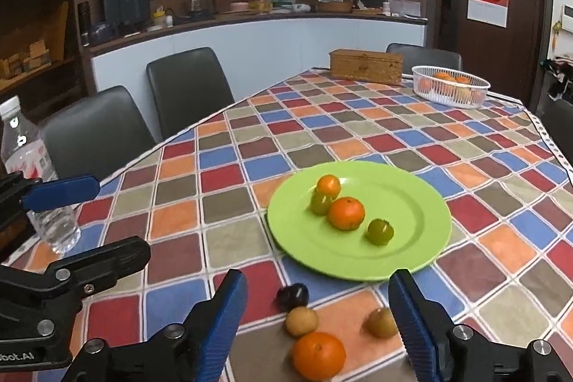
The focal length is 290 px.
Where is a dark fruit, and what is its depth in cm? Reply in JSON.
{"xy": [294, 295], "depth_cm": 23.9}
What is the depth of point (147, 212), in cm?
36.8
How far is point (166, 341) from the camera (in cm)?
7.0
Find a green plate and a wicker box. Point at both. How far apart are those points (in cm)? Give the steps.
Green plate: pixel (393, 195), depth ≈ 38.7 cm
Wicker box: pixel (351, 65), depth ≈ 93.3 cm
Gap in the image plane ≈ 44.9 cm
Depth gap = 93.3 − 38.7 = 54.6 cm
Straight-line distance = √(gap in the image plane² + depth gap²) = √(44.9² + 54.6²) = 70.7 cm
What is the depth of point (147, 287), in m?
0.262
